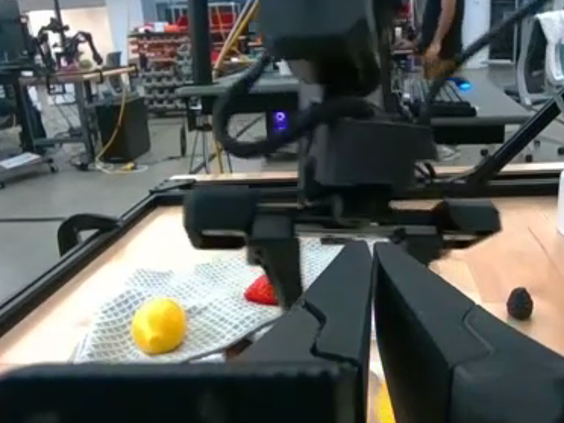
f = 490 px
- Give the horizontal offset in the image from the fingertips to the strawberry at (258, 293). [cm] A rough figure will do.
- For the strawberry at (258, 293): 8 centimetres left.
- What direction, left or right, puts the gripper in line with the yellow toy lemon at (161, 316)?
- I'd say left.
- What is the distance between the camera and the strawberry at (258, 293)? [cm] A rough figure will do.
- I'd say 48 centimetres.
